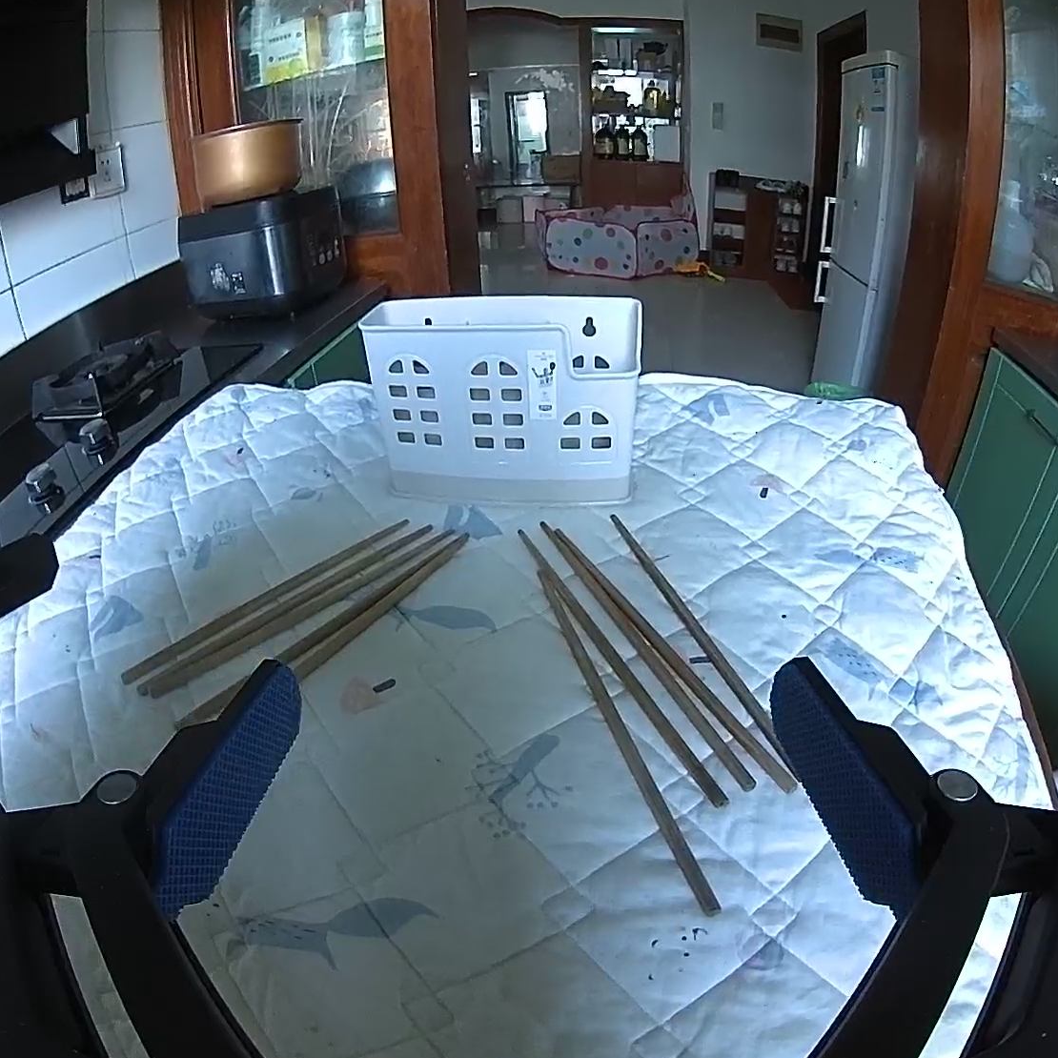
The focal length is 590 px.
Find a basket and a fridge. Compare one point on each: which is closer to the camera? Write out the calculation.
Basket: at (503, 396), depth ≈ 39.8 cm
Fridge: at (864, 241), depth ≈ 164.9 cm
Compare the depths: 39.8 < 164.9
Closer: basket
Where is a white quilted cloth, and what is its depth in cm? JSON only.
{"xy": [530, 925], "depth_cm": 20.2}
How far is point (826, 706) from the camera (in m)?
0.090
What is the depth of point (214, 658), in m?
0.327
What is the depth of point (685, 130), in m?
3.734
